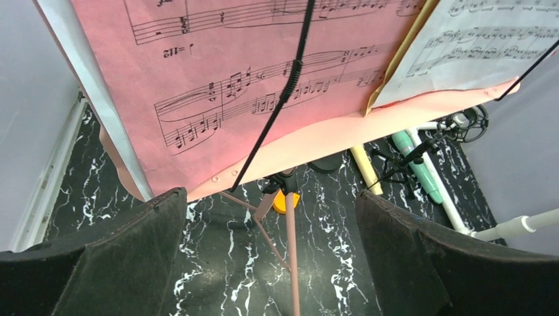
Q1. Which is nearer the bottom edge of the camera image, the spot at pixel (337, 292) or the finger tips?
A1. The spot at pixel (337, 292) is closer to the bottom edge than the finger tips.

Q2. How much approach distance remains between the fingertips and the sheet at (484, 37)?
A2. 139 millimeters from the fingertips.

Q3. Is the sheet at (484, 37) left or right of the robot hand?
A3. Right, I think.

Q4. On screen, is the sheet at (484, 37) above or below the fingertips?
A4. In the shot, the sheet at (484, 37) is above the fingertips.

